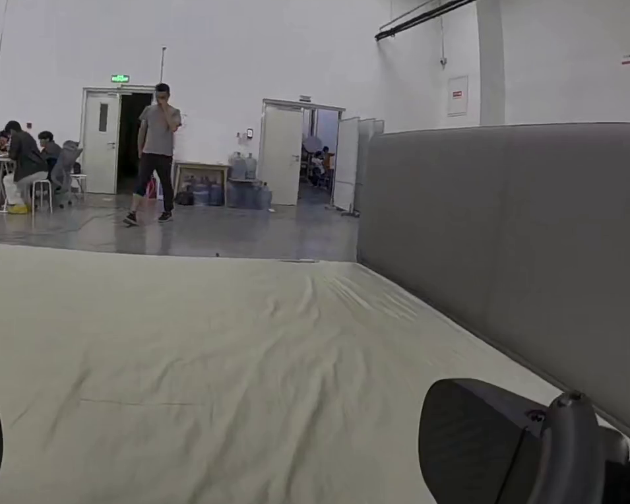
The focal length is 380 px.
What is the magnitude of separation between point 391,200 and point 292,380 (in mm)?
812

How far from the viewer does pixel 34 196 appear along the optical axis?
12.598ft

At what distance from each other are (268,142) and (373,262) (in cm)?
631.2

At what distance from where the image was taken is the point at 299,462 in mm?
449

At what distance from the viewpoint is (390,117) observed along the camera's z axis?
8.015 m

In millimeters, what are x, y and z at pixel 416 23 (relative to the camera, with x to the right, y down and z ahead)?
(2177, -4149, 6186)

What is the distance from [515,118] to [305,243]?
230.25 inches

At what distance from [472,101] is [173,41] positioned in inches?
249.35

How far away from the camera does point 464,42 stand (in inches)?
287.65

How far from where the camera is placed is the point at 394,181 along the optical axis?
1.268 m

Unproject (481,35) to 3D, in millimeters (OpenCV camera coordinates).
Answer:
(3874, -4365, 6842)

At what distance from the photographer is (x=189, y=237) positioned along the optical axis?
4.069m

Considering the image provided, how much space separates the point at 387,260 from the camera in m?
1.315

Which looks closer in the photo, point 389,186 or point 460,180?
point 460,180

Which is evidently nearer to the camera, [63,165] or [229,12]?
[63,165]

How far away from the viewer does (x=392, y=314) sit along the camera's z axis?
1002 millimetres

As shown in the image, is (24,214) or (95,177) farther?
(95,177)

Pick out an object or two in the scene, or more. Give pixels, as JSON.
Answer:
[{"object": "grey headboard", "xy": [570, 248]}]
